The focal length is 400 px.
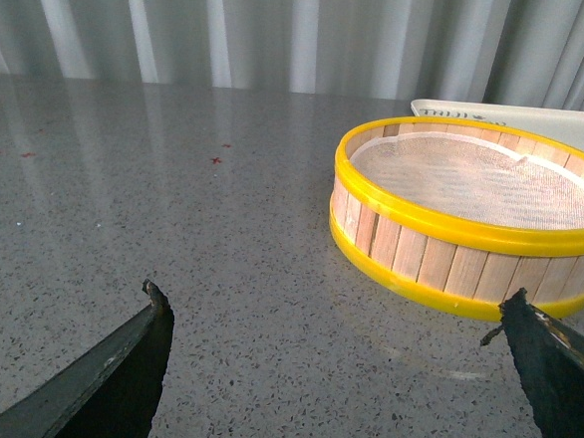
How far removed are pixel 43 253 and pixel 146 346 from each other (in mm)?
260

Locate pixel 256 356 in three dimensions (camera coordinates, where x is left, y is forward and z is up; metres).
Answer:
(0.019, 0.217, -0.076)

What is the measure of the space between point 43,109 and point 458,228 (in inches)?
24.58

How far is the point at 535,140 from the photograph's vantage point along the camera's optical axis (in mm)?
362

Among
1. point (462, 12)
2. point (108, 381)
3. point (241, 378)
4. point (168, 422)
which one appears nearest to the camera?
point (108, 381)

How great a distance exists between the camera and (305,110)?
658 mm

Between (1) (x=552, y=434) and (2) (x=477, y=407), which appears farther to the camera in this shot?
(2) (x=477, y=407)

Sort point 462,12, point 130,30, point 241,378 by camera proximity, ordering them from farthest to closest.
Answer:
point 130,30, point 462,12, point 241,378

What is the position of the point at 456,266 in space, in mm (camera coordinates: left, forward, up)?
(-100, 237, -29)

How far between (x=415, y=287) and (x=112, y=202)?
27.2cm

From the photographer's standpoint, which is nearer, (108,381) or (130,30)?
(108,381)

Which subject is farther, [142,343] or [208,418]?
[208,418]

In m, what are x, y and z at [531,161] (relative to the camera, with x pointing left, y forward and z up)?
(-0.226, 0.369, 0.054)

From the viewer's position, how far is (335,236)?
314mm

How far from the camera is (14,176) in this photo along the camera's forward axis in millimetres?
403

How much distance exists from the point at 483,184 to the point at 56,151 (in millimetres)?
458

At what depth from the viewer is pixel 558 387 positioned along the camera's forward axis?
0.08 meters

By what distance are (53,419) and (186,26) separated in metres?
0.77

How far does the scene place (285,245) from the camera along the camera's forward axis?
31.2cm

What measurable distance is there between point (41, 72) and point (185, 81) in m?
0.30

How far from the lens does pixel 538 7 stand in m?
0.63

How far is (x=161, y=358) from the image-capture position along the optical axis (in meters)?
0.09

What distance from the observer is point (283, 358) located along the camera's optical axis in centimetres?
21.7
